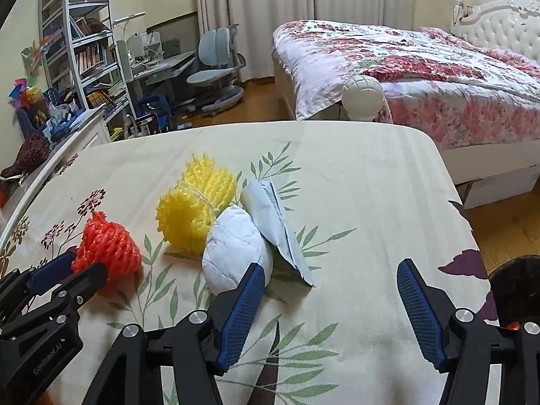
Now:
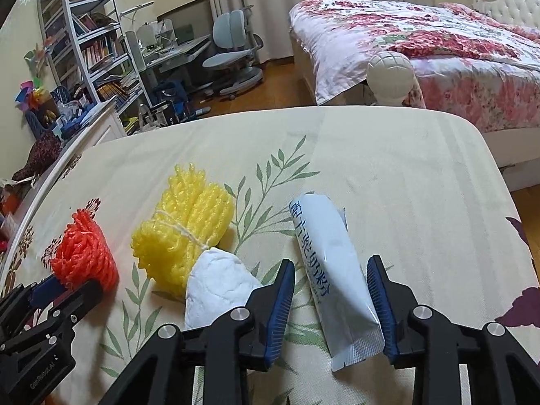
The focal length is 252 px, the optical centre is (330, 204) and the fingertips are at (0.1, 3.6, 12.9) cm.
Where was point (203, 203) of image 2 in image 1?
[214, 180]
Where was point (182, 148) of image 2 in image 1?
[182, 150]
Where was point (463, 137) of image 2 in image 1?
[416, 144]
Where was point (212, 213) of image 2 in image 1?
[222, 186]
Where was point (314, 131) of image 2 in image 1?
[297, 139]
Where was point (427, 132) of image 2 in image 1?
[386, 140]
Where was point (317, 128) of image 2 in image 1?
[299, 137]
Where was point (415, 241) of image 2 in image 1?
[372, 212]
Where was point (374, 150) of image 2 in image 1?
[343, 154]
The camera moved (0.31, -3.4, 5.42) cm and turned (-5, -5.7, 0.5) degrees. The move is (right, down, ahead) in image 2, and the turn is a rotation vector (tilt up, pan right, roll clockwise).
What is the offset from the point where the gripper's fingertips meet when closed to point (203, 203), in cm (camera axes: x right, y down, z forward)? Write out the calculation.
In image 1: (214, 180)
Lens distortion: noticeable, but triangulation still works here
Corrected for the turn = (214, 180) rotated by (5, 5.7, -0.5) degrees = (242, 160)
Shift in y = 160 - 203 = -43 px
Pixels from centre = 160 - 204 = -44 px
Depth = (focal length * move down - pixels from centre * move ahead) / shift = (252 * (-3.4) - (-44) * 5.42) / (-43) = (-856.8 - (-238.48)) / (-43) = -618.32 / (-43) = 14.4 cm
Right of the camera ~ -8.0 cm
Down from the camera ~ -0.1 cm
From the fingertips = (right, down, depth) - fingertips = (-8.0, -0.1, 14.4) - (0.1, 3.6, 12.9) = (-8.1, -3.7, 1.5) cm
Would closing now pinch that exact spot? no
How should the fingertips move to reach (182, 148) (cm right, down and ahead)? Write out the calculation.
In image 1: (182, 150)
Lens distortion: noticeable, but triangulation still works here
Corrected for the turn = (182, 150) rotated by (5, 5.7, -0.5) degrees = (211, 131)
Shift in x = 211 - 182 = 29 px
Pixels from centre = 211 - 330 = -119 px
Depth = (focal length * move right - pixels from centre * move ahead) / shift = (252 * 0.31 - (-119) * 5.42) / 29 = (78.12 - (-644.98)) / 29 = 723.1 / 29 = 24.9 cm
Right of the camera ~ -17.0 cm
Down from the camera ~ -6.5 cm
From the fingertips = (right, down, depth) - fingertips = (-17.0, -6.5, 24.9) - (0.1, 3.6, 12.9) = (-17.1, -10.1, 12.0) cm
Would closing now pinch that exact spot? no
